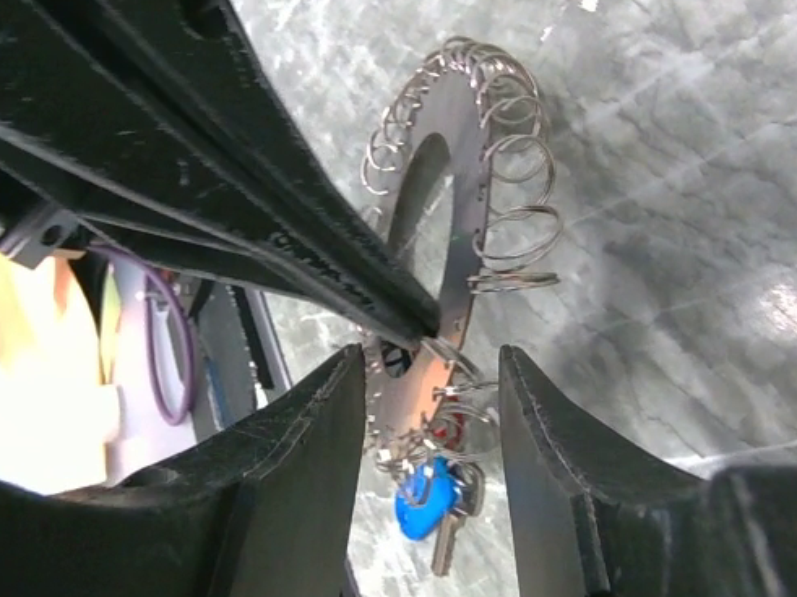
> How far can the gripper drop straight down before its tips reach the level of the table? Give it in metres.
0.067 m.
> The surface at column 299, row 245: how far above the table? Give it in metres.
0.101 m.
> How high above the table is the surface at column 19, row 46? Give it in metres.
0.149 m.
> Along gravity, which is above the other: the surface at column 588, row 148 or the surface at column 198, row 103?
The surface at column 198, row 103.
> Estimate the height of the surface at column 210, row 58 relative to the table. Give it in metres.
0.121 m.
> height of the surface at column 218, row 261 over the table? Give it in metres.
0.104 m.
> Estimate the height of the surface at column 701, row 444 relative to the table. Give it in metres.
0.000 m.
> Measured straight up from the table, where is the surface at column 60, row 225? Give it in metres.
0.135 m.
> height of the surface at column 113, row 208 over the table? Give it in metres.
0.128 m.
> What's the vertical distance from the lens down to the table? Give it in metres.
0.158 m.
